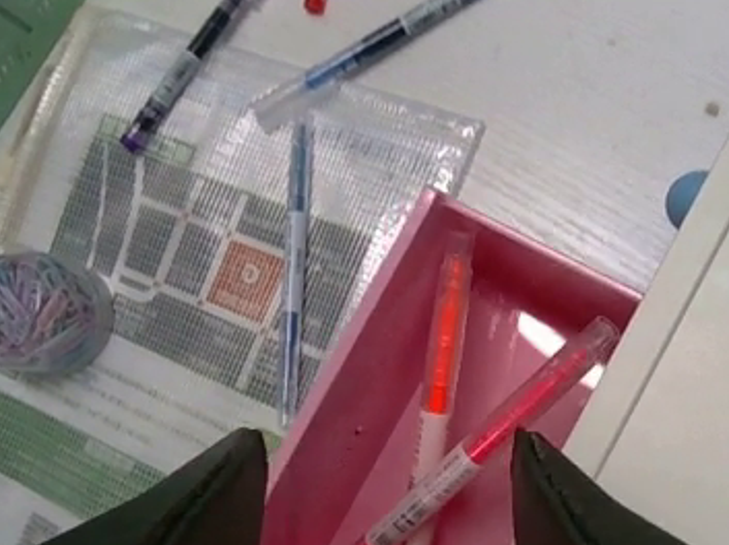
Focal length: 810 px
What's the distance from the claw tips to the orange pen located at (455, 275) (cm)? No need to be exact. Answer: About 10 centimeters from the orange pen located at (455, 275).
